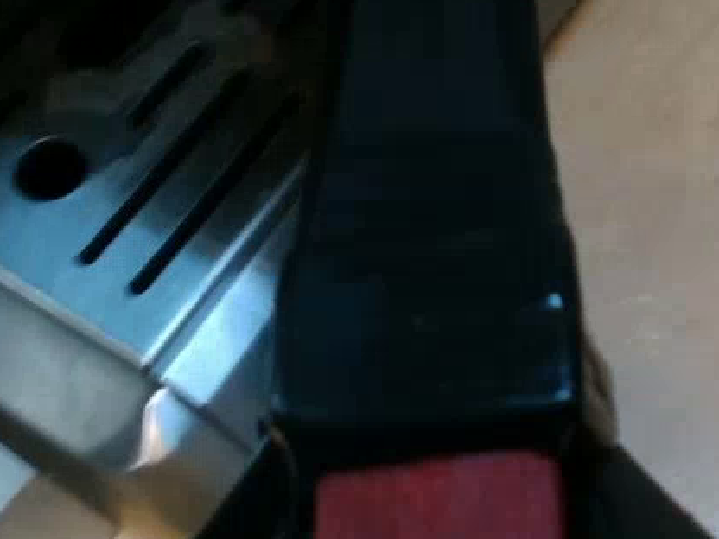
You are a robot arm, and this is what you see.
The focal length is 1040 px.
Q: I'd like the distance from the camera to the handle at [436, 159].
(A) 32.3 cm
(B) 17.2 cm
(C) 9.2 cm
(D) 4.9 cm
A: C
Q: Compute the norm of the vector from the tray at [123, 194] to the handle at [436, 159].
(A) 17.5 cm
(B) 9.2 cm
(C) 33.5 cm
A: A
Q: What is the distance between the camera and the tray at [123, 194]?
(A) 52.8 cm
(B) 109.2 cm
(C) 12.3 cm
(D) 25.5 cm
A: D
